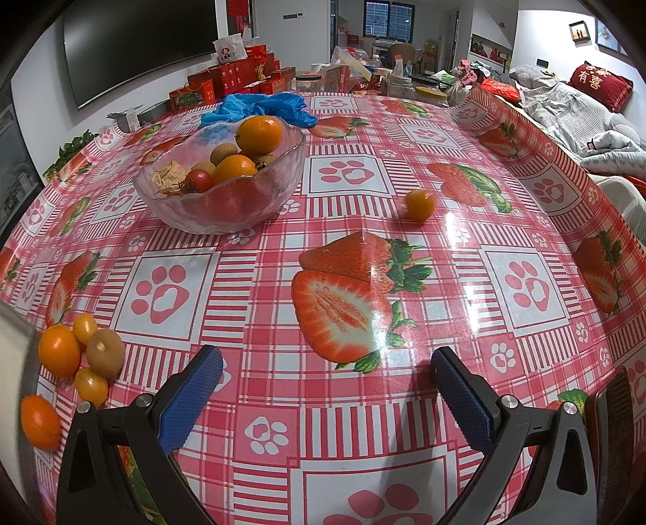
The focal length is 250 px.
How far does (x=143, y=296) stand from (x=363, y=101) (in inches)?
16.87

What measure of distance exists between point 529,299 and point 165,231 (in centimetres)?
27.5

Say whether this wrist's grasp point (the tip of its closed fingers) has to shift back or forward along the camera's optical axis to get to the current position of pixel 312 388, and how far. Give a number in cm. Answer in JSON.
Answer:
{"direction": "back", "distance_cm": 2.7}

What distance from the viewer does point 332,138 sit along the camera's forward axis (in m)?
0.25

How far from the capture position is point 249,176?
0.374ft

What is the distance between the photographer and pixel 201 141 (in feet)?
0.57

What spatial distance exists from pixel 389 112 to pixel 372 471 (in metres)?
0.43

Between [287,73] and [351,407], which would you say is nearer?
[351,407]

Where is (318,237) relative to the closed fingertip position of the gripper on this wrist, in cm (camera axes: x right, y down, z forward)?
(-0.4, -6.0, 2.7)

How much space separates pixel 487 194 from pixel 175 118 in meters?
0.54

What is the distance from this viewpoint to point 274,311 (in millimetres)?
127

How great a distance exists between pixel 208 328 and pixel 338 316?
0.228ft

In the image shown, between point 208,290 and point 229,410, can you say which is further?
point 208,290

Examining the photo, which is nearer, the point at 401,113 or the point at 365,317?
the point at 365,317

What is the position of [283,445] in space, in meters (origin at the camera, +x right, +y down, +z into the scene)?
(-0.018, 0.072, 0.088)

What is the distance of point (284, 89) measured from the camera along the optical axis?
6.855ft

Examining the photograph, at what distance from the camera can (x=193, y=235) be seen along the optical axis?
161 millimetres

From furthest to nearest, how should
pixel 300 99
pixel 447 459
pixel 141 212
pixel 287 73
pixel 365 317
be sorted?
1. pixel 287 73
2. pixel 300 99
3. pixel 141 212
4. pixel 365 317
5. pixel 447 459

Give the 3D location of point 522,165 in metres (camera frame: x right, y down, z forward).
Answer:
(0.264, -0.149, 0.231)

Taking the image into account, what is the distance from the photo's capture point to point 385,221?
0.17 metres

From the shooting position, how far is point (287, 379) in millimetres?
106

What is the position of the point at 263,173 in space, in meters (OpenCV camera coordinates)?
(-0.032, -0.053, 0.118)

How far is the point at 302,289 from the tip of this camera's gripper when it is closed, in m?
0.03

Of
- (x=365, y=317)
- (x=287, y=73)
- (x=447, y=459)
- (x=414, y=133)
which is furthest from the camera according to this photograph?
(x=287, y=73)

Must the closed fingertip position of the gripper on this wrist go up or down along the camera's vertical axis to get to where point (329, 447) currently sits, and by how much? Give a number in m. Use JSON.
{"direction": "down", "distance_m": 0.037}

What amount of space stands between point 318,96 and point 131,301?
0.43 m

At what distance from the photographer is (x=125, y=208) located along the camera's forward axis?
190mm
